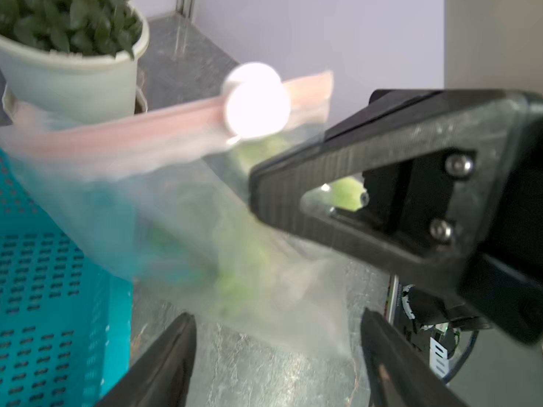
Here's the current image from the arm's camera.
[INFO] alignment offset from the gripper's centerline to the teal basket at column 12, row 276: left 10.5 inches, then down 4.0 inches
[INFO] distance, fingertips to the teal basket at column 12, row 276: 12.3 inches
